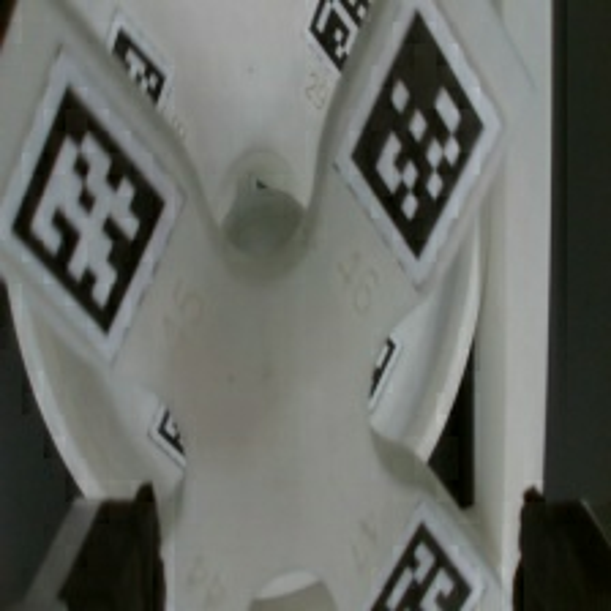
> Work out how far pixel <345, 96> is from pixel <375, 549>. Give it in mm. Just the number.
59
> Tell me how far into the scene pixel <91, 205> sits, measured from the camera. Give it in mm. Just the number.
79
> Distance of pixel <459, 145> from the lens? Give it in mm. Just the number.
87
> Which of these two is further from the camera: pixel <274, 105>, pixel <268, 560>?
pixel <274, 105>
